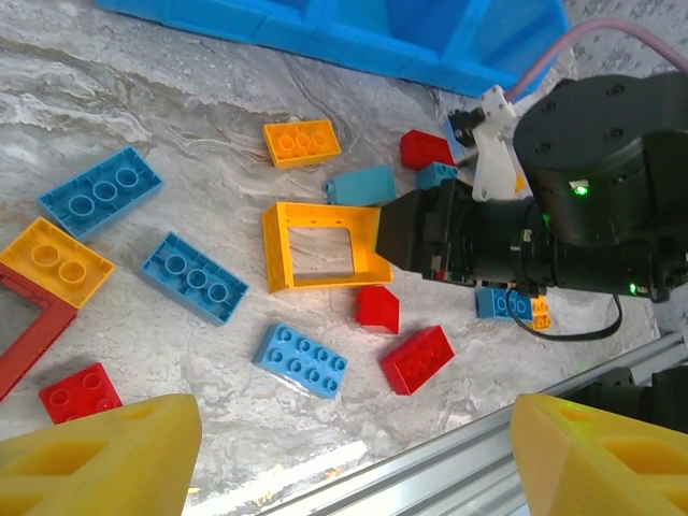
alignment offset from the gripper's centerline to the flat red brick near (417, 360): Right: 5.4 centimetres, down: 16.1 centimetres
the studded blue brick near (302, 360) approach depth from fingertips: 17.4 centimetres
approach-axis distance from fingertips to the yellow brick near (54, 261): 14.0 centimetres
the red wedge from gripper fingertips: 24.8 centimetres
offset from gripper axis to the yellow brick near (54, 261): Left: 16.9 centimetres, down: 3.1 centimetres
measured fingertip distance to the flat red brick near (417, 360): 27.6 centimetres
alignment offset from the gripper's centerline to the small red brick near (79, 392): Left: 15.1 centimetres, down: 9.4 centimetres
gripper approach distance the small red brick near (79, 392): 10.4 centimetres
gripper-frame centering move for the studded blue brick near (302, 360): Left: 3.7 centimetres, down: 12.6 centimetres
